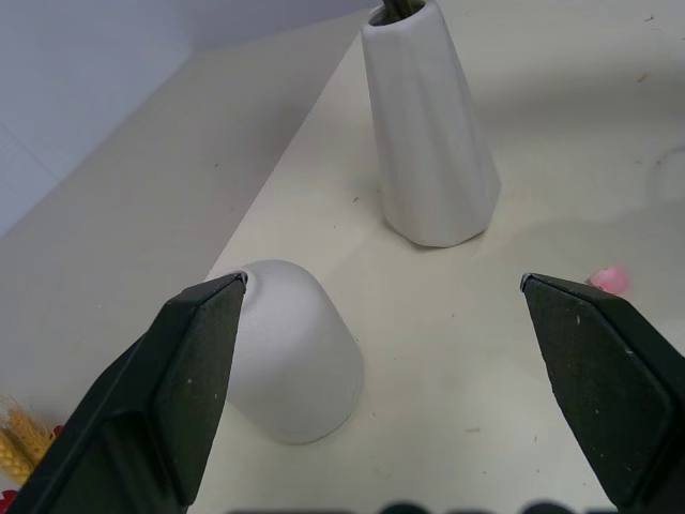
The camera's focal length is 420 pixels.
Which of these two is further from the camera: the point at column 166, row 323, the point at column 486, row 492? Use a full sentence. Of the pair the point at column 166, row 323 and the point at column 486, row 492, the one farther out is the point at column 486, row 492.
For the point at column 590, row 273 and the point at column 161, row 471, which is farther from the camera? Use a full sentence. Of the point at column 590, row 273 and the point at column 161, row 471, the more remote from the camera is the point at column 590, row 273.
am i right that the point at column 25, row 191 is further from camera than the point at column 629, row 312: yep
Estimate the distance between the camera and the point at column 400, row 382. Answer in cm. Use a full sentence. The point at column 400, row 382 lies at roughly 24.2 cm from the camera.
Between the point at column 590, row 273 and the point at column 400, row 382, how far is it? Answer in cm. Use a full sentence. The distance from the point at column 400, row 382 to the point at column 590, row 273 is 12.7 cm.
